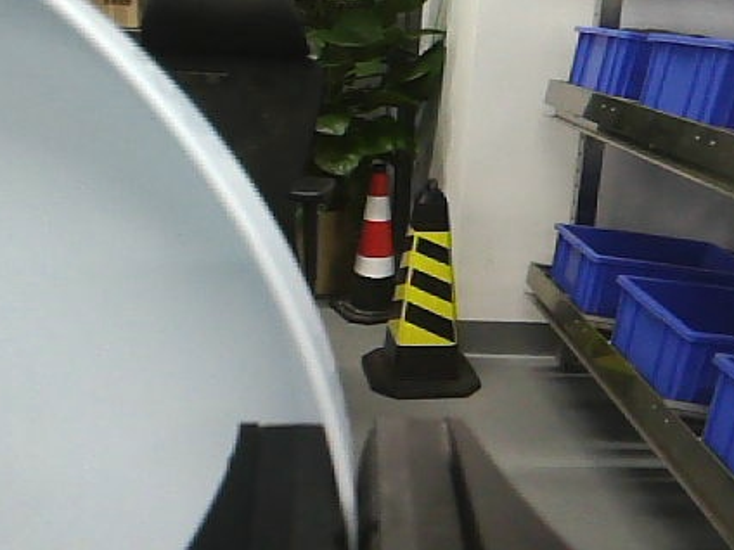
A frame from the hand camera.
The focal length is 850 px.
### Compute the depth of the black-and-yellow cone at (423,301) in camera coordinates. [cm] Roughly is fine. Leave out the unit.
243

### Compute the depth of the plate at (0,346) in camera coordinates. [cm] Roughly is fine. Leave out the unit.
15

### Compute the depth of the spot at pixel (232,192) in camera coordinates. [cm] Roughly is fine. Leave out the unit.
10

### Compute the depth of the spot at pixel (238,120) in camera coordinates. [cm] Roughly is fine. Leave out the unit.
202

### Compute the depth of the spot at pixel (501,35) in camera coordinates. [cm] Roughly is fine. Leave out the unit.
240

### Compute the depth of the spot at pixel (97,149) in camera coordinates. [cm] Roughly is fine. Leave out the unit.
13

